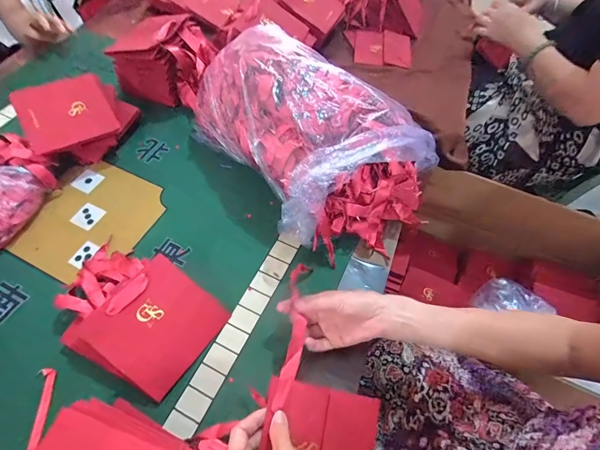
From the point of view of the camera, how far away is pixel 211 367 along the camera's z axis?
46.0cm

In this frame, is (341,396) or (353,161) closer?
(341,396)

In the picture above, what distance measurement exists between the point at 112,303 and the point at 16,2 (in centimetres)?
100.3

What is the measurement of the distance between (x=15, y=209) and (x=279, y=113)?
450mm

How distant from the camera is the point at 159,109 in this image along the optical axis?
0.692m

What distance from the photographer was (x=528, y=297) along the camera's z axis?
710 millimetres

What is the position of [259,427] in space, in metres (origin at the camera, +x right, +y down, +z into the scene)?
(-0.044, 0.222, 0.367)

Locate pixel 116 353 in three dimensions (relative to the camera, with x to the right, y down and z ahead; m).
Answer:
(-0.232, 0.162, 0.422)

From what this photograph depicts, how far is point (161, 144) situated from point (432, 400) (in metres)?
0.645

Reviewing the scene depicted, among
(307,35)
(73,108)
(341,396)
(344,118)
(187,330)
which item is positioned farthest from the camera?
(307,35)

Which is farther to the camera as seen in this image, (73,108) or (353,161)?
(73,108)

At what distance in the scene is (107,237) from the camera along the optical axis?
55.4 cm

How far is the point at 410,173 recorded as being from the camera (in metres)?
0.532

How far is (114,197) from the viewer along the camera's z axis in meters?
0.600

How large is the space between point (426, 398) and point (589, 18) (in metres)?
0.895

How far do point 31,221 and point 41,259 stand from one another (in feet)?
0.252

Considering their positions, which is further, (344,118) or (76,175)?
(76,175)

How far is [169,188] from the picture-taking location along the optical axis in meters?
0.610

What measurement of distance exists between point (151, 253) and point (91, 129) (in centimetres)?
24.7

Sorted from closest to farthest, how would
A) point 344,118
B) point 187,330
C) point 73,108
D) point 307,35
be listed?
point 187,330, point 344,118, point 73,108, point 307,35

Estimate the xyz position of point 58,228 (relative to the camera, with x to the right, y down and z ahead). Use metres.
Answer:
(-0.400, 0.006, 0.555)

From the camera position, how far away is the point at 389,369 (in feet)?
1.706

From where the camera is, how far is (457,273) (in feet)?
3.238
